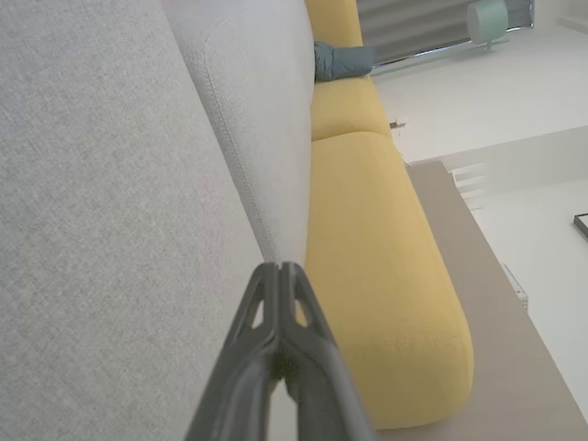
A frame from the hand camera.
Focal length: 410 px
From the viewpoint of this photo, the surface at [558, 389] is 92.4 cm away.
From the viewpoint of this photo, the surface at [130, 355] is 20.6 cm away.
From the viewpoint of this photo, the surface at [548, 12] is 340.3 cm away.
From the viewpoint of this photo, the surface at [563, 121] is 198.4 cm away.
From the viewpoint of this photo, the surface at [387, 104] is 281.2 cm away.
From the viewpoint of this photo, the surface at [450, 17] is 350.1 cm away.
